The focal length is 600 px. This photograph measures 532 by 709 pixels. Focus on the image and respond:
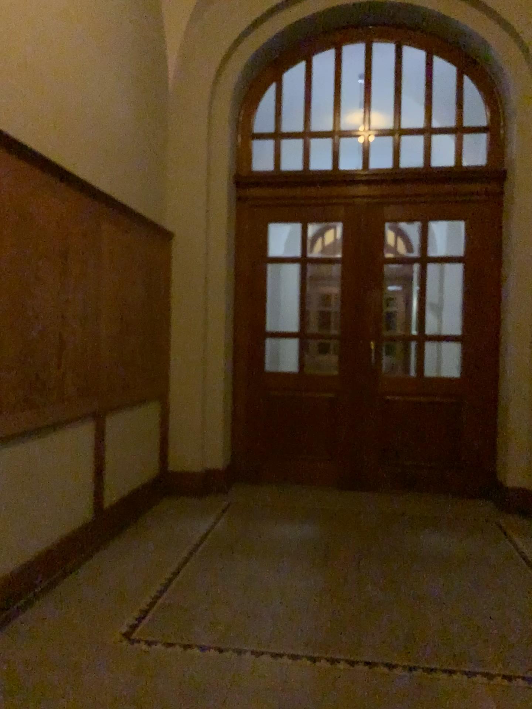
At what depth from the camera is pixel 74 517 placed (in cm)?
350

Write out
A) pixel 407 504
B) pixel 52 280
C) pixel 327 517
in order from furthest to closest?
pixel 407 504
pixel 327 517
pixel 52 280

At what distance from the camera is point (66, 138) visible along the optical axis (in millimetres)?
3314

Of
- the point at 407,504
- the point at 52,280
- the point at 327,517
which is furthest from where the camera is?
the point at 407,504

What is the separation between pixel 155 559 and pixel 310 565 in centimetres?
93

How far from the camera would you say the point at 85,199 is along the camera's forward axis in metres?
3.53

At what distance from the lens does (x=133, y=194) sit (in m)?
4.38

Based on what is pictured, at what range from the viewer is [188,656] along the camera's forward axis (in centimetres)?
251

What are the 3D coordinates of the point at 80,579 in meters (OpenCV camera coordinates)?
(-1.01, 1.27, 3.25)

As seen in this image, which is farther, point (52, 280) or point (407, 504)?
point (407, 504)

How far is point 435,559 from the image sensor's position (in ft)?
12.0

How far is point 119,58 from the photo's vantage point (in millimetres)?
3992

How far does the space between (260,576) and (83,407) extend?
1.42 metres

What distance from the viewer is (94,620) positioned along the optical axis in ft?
9.16

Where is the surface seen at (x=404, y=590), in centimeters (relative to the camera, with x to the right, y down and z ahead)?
(75, 131, 322)

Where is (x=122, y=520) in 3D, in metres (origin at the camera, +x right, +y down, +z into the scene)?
(-1.00, 1.22, 4.17)

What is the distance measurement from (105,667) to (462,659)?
1.50 m

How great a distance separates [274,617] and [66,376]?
1677 millimetres

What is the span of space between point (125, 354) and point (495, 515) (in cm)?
308

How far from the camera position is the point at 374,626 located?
2811mm

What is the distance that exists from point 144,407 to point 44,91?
241 cm
